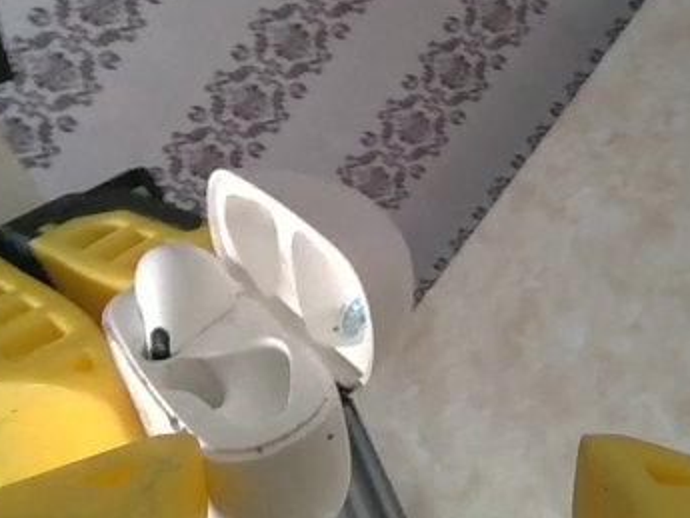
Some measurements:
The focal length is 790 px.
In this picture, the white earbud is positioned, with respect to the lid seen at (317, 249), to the left.
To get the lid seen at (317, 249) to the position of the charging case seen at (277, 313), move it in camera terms 0.6 centimeters to the left, 1.0 centimeters down and 0.5 centimeters forward.
